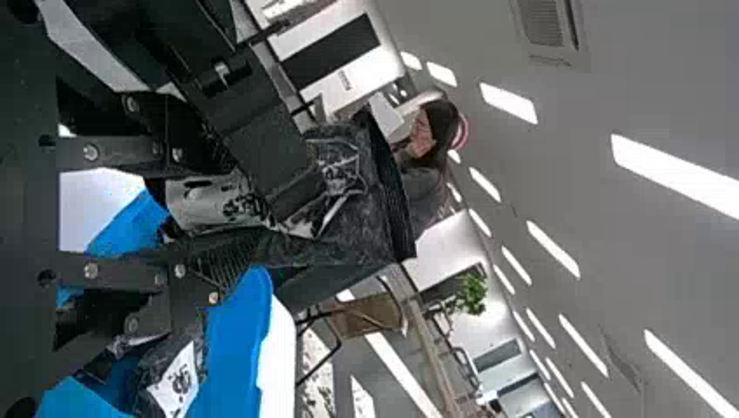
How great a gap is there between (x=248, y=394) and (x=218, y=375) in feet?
0.171

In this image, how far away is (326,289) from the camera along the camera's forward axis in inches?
66.95

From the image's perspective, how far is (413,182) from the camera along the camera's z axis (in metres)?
1.619

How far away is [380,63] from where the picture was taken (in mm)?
6540

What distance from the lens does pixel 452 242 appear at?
7418 millimetres

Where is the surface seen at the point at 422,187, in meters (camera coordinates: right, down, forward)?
(0.205, -0.087, 1.621)

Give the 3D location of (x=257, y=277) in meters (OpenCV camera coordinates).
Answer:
(-0.180, 0.108, 0.580)

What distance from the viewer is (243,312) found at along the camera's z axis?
539 mm

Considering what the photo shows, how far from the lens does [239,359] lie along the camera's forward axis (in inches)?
18.88

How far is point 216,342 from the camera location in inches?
19.86

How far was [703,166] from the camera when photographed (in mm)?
2140

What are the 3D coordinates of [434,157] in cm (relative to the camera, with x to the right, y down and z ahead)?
(27.4, -22.8, 172.8)

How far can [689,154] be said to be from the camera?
2.189 meters
